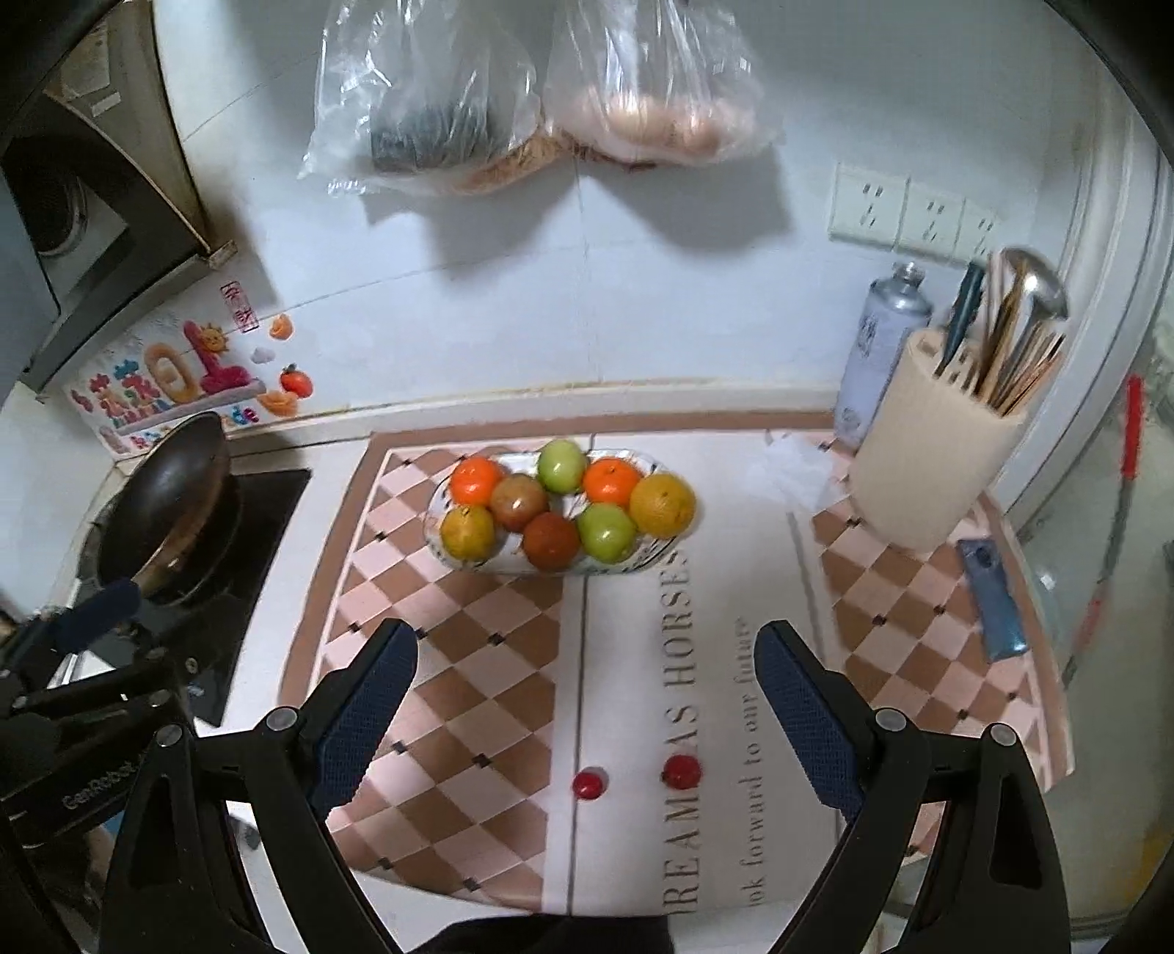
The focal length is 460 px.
For a two-finger grasp, how wide is the yellow citrus fruit at (662, 508)? Roughly is fine.
Answer:
around 6cm
Could you estimate how far the dark stove at (226, 601) is from the camera? Roughly is fine.
Answer:
around 47cm
